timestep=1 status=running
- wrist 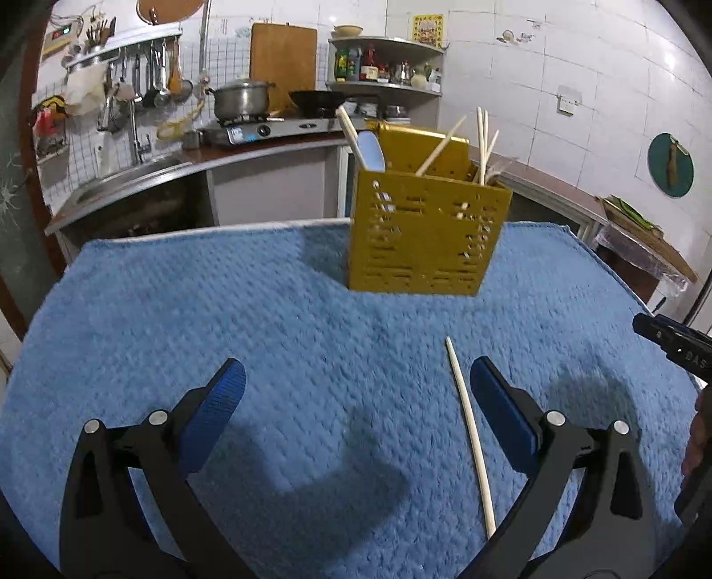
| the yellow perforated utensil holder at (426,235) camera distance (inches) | 9.9 |
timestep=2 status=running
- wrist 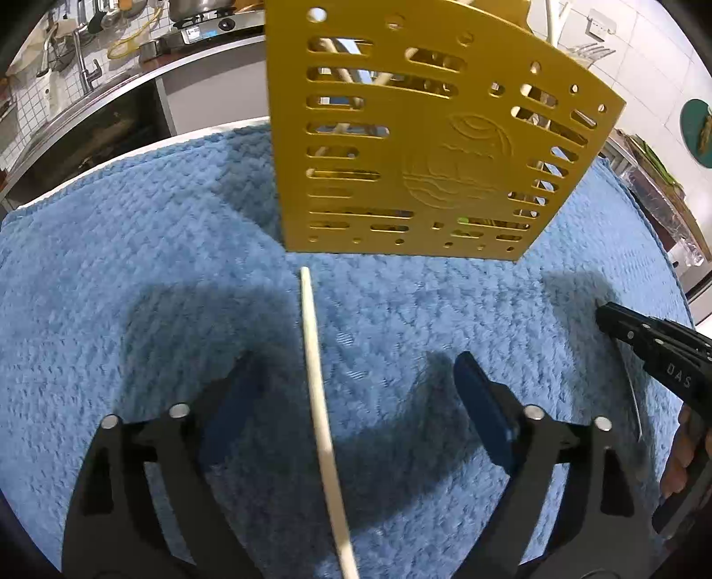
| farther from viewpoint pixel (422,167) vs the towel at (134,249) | towel at (134,249) |
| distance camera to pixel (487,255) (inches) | 6.2 |
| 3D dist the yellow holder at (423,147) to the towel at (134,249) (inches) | 6.9 |
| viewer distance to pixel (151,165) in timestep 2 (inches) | 7.0 |
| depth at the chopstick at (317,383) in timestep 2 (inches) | 4.4 |
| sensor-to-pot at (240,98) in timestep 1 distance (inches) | 32.9 |
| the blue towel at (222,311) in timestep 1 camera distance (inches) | 9.7 |
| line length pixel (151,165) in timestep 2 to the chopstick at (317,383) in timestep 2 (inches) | 9.1 |
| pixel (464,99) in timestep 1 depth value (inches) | 53.2 |
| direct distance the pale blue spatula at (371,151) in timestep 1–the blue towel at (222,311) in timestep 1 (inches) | 8.6 |
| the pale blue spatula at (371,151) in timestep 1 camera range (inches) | 10.0 |
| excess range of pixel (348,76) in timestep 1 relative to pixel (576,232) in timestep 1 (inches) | 22.5 |
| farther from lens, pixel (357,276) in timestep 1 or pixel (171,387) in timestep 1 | pixel (357,276) in timestep 1 |
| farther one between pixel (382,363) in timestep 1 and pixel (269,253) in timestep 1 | pixel (269,253) in timestep 1 |
